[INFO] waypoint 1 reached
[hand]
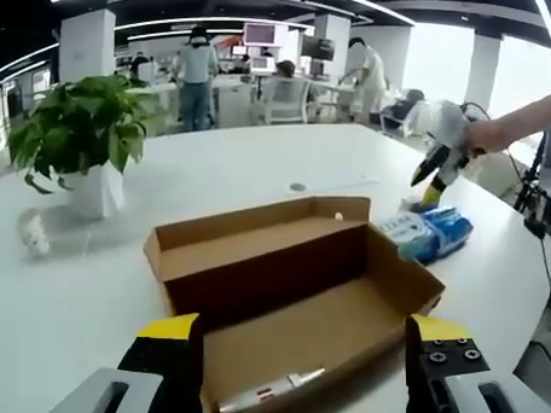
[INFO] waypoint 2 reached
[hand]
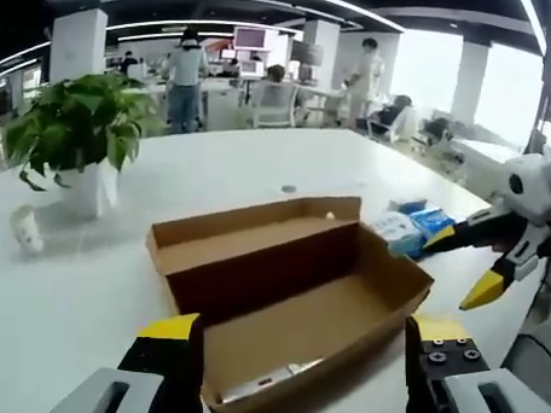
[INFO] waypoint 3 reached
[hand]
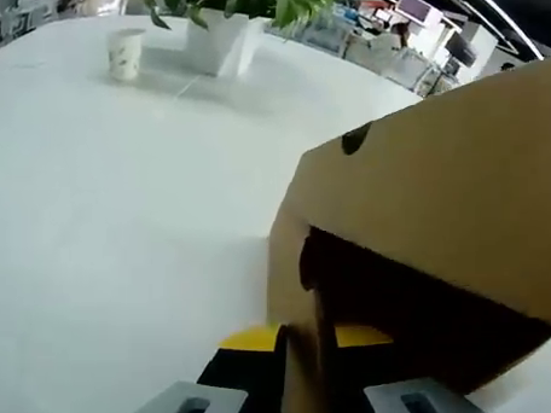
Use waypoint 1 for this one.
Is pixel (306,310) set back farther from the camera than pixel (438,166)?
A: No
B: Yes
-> A
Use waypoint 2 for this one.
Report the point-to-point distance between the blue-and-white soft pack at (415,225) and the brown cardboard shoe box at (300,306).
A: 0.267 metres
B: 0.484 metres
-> A
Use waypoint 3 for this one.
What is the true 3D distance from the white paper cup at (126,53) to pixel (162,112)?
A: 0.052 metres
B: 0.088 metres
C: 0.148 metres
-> C
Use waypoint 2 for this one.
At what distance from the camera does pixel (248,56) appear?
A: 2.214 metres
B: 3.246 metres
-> B
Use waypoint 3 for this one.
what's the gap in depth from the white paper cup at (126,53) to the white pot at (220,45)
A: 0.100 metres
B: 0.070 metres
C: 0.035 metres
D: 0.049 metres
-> B
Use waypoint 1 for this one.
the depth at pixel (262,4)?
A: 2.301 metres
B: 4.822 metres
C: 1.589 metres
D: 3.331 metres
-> B
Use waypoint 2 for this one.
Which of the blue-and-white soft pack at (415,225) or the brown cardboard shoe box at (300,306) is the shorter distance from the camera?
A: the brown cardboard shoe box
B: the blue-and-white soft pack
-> A
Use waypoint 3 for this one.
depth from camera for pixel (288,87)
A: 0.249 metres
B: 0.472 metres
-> B
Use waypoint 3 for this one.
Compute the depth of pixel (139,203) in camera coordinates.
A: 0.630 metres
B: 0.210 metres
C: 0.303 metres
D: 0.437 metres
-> B
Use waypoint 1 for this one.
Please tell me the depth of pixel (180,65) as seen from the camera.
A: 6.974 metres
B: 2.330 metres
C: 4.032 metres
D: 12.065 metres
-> B
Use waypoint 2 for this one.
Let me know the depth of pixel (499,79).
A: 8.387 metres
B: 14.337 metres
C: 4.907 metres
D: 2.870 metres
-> D
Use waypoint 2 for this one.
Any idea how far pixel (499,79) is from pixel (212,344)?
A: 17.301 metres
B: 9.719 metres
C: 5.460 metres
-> C
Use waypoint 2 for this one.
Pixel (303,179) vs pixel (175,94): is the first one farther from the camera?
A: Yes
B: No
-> B
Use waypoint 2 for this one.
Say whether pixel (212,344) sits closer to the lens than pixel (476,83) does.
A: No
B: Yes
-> B
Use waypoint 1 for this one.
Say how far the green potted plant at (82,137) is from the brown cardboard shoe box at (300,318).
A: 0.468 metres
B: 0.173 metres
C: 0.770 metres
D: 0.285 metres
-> A
